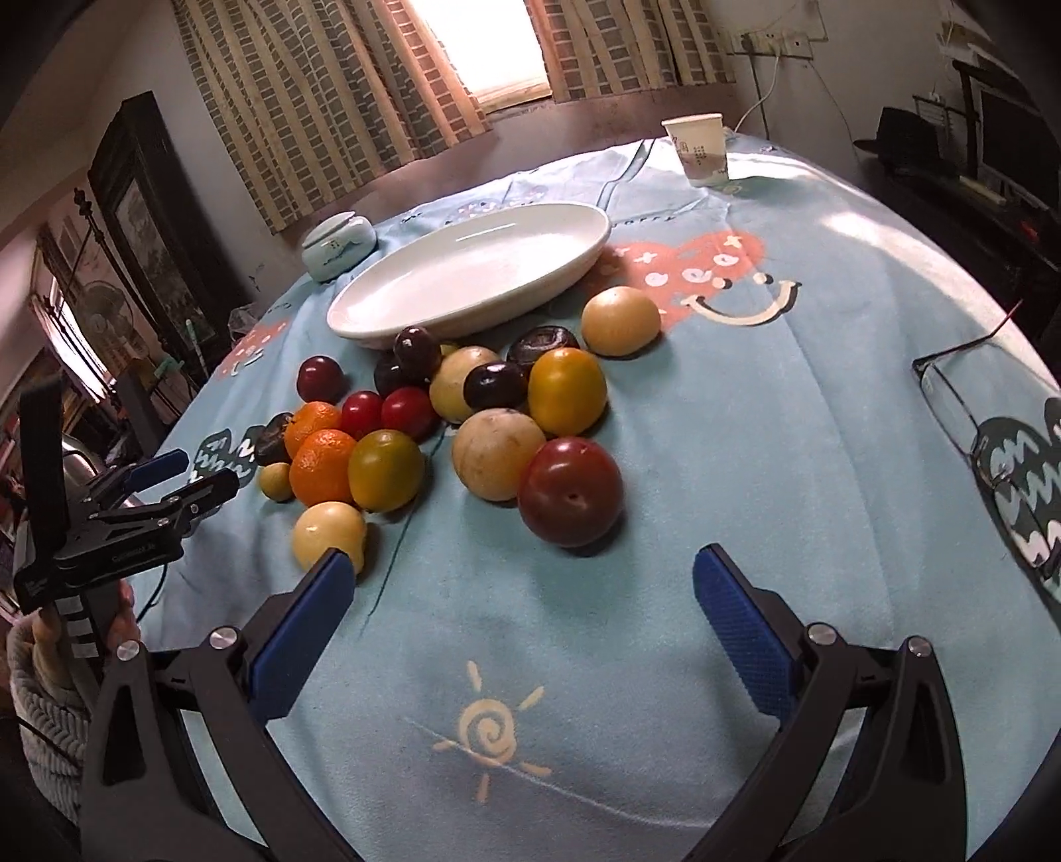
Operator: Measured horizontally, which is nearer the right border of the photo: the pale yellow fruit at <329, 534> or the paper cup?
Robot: The paper cup
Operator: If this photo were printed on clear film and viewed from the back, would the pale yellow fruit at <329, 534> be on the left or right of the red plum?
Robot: Right
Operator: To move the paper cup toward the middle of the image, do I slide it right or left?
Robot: Left
